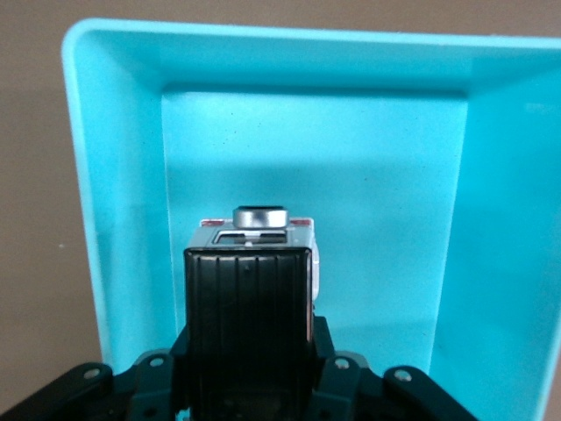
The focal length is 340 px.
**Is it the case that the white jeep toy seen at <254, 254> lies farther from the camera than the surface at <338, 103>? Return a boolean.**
false

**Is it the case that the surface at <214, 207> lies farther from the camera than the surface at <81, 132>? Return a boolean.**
true

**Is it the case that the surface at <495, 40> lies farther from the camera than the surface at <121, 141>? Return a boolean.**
false

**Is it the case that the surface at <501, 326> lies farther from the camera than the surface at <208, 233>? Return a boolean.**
true

